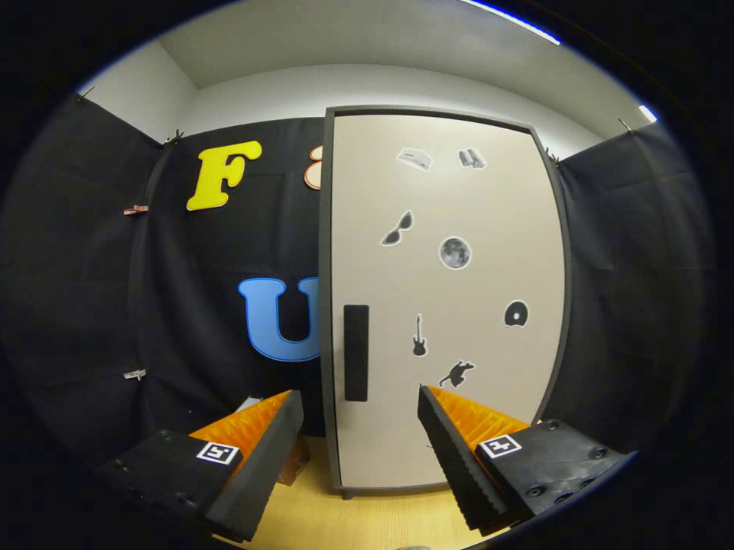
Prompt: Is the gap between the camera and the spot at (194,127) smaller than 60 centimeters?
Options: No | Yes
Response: No

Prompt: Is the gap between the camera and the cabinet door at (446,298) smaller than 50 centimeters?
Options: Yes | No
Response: Yes

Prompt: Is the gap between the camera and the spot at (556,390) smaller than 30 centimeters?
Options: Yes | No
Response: No

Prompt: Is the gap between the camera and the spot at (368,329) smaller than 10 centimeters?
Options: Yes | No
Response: No

